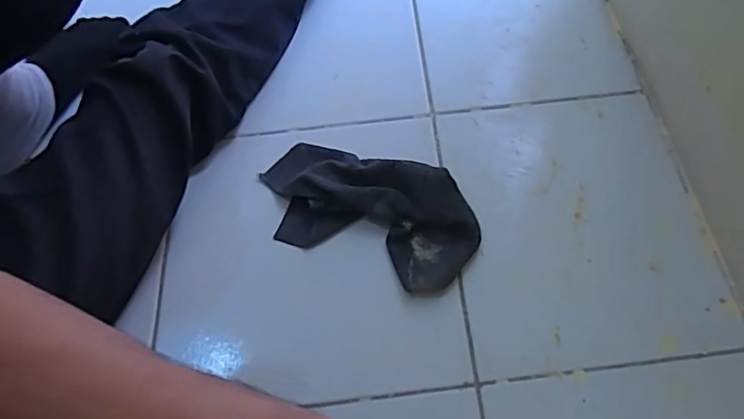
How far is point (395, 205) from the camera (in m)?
0.573
